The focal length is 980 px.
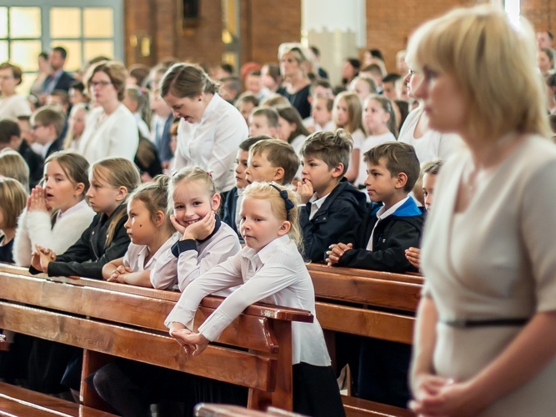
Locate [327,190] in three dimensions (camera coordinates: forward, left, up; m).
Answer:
(5.44, -0.27, 0.10)

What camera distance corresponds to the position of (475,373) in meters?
2.03

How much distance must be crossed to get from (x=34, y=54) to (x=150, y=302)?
14749 mm

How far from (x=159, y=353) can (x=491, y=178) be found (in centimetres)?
249

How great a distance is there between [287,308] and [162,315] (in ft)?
2.45

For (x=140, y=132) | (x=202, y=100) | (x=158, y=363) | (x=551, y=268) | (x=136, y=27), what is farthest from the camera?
(x=136, y=27)

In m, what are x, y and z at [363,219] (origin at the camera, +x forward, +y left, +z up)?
(5.30, -0.46, -0.06)

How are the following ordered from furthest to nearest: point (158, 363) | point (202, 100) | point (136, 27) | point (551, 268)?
point (136, 27), point (202, 100), point (158, 363), point (551, 268)

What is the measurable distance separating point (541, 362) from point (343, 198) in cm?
341

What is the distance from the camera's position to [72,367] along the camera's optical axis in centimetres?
510

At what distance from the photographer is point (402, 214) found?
499 cm

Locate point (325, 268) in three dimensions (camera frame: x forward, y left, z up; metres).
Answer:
(4.72, -0.23, -0.29)

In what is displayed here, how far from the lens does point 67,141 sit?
30.2ft

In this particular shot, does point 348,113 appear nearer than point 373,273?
No

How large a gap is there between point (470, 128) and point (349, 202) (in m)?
3.31

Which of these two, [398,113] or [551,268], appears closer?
[551,268]

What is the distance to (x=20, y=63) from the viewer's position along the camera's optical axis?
1806 centimetres

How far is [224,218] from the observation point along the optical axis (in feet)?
20.3

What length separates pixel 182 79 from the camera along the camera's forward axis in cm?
617

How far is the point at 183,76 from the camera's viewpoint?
6.17 meters

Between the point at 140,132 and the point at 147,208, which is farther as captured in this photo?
the point at 140,132

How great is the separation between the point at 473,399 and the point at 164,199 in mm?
3117

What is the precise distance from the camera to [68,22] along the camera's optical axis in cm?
1809
